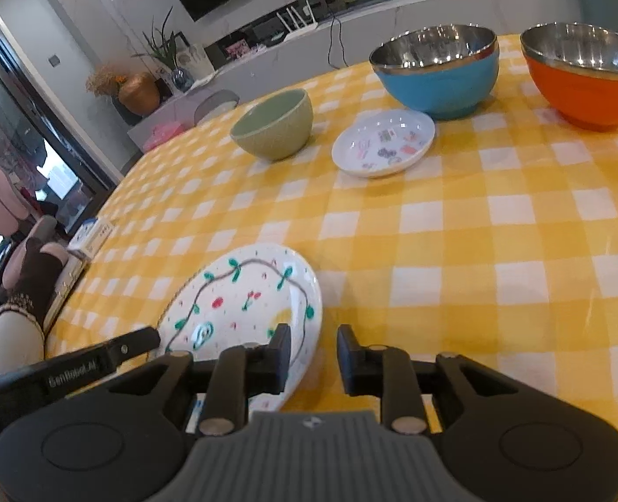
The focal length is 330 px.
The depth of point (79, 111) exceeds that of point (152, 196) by one hundred fifty-five centimetres.
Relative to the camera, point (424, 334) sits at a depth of seventeen centimetres.
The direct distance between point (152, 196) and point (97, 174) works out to two hundred forty-eight centimetres.
